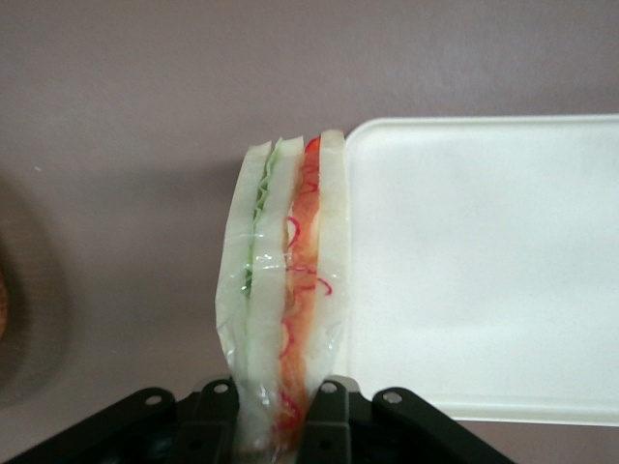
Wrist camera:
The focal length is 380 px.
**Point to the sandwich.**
<285, 290>

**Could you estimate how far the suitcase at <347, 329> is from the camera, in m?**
Not in view.

